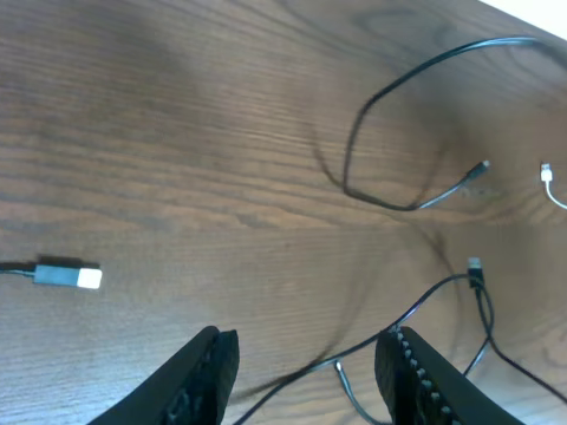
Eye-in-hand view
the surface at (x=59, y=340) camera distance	0.274 m
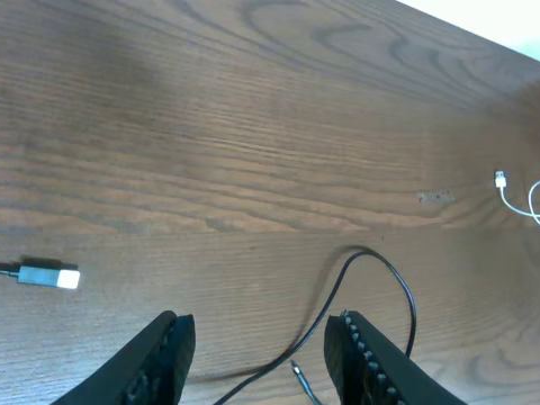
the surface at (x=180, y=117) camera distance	0.349 m
